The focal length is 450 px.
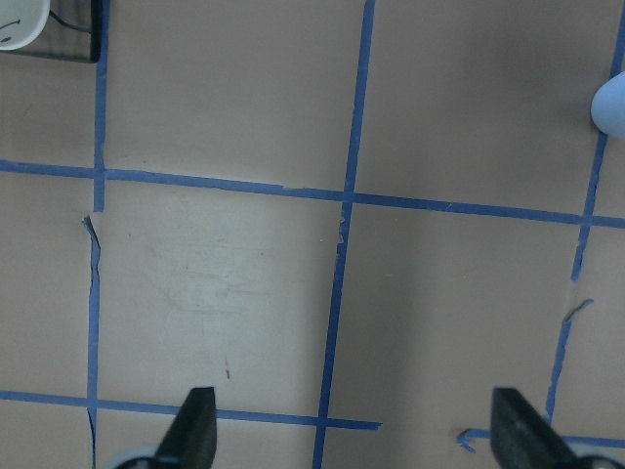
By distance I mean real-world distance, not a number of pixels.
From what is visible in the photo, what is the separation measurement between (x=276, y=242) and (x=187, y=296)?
10.5cm

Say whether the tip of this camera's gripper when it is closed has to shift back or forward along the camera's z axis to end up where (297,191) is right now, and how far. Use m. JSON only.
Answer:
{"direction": "forward", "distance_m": 0.282}

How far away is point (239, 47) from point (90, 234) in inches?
9.08

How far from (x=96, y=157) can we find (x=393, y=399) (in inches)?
15.17

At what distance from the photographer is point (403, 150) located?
0.44 metres

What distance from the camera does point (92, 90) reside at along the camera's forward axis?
1.391ft

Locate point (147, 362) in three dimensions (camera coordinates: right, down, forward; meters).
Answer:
(-0.172, 0.130, 0.467)

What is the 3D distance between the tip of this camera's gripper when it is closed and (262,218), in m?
0.30

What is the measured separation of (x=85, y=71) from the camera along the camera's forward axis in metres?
0.42

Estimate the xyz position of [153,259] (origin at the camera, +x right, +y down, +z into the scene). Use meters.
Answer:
(-0.160, 0.023, 0.450)

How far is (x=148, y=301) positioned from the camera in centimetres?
45.7

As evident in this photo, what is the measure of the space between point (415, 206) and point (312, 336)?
0.17 metres

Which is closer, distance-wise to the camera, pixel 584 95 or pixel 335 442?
pixel 584 95

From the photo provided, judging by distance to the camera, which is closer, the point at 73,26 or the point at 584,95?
the point at 73,26

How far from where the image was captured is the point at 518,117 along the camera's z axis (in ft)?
1.43

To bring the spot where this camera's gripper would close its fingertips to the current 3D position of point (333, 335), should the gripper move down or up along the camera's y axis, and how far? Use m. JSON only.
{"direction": "down", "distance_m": 0.045}

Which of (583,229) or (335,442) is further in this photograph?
(335,442)

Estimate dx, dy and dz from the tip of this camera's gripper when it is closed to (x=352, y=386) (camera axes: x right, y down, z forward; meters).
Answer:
(0.026, 0.100, 0.315)

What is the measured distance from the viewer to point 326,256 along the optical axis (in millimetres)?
453

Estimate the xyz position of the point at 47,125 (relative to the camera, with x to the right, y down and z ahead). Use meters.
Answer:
(-0.254, -0.105, 0.428)

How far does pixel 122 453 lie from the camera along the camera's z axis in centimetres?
48.2

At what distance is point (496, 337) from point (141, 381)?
0.37 meters

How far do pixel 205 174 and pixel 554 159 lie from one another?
340 millimetres

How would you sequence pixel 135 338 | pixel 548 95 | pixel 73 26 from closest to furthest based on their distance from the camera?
pixel 73 26
pixel 548 95
pixel 135 338

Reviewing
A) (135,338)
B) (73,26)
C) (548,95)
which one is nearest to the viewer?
(73,26)

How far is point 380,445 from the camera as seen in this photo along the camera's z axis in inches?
19.15

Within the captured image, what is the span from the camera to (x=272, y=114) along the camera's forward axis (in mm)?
431
